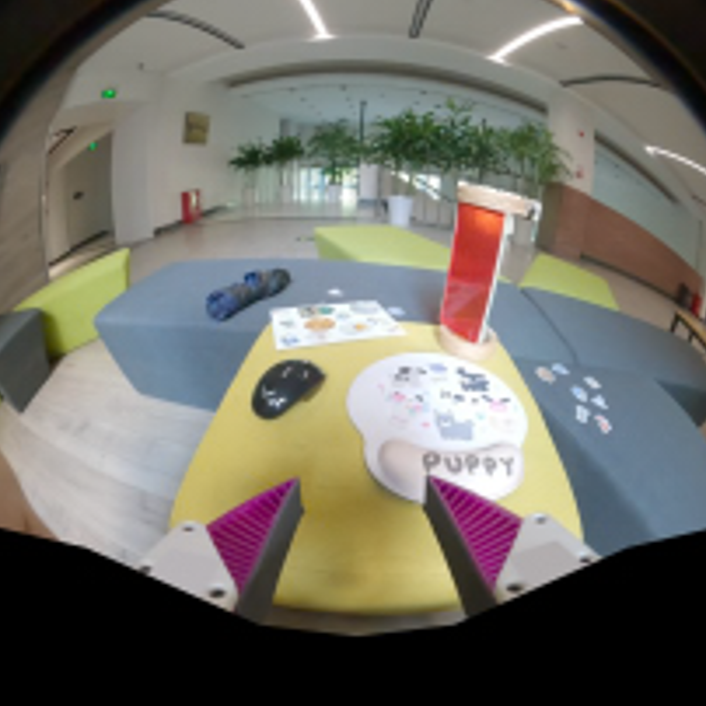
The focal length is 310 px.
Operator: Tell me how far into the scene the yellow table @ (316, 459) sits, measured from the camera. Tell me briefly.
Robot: Estimated at 28.6 cm.
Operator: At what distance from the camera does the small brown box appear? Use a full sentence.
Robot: I can't tell, because I don't see any small brown box.
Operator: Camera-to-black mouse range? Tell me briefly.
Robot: 33.3 cm, roughly.
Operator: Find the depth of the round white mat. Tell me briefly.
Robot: About 34.2 cm.
